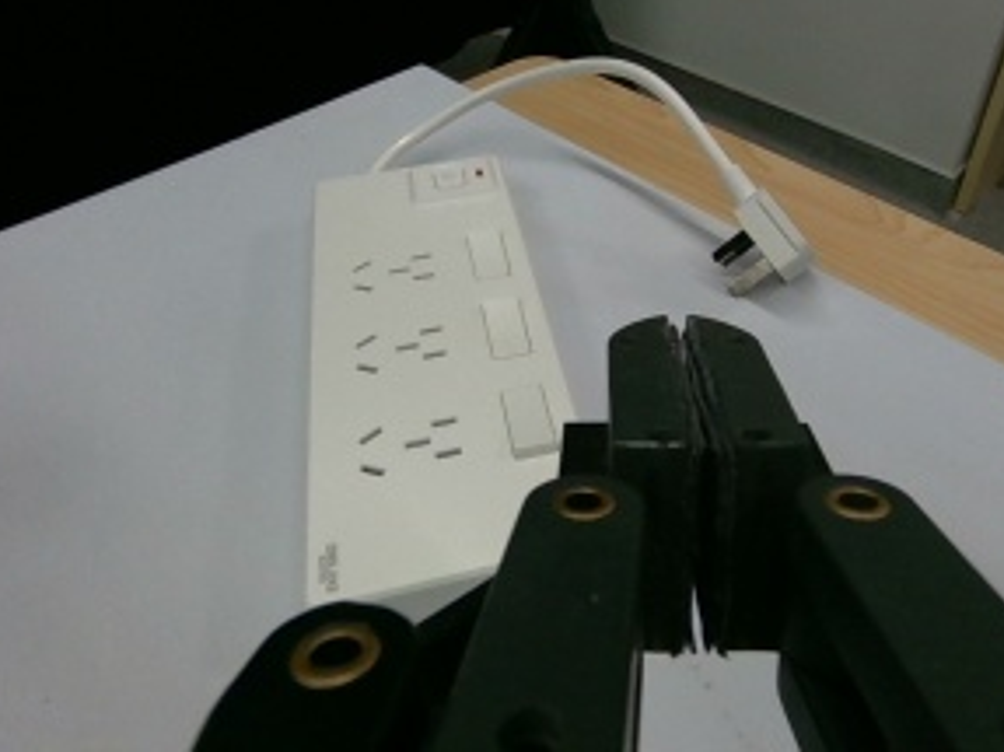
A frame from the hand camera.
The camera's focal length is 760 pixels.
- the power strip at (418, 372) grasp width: 3.4 inches
